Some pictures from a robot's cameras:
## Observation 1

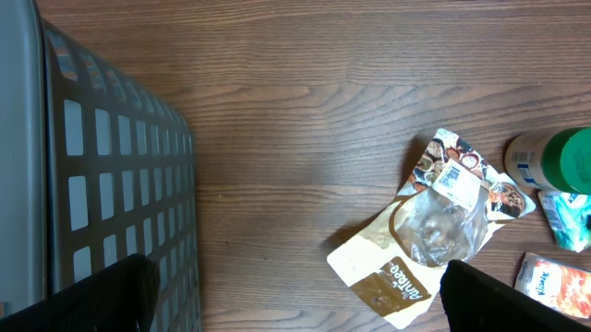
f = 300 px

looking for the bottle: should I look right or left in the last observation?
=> right
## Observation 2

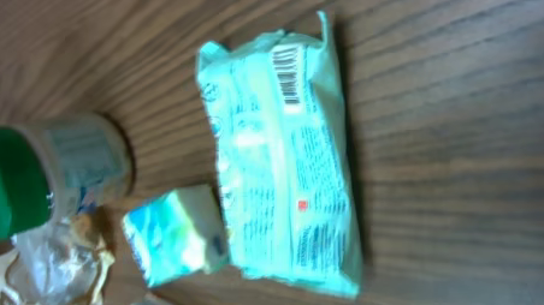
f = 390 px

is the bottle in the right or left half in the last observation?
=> left
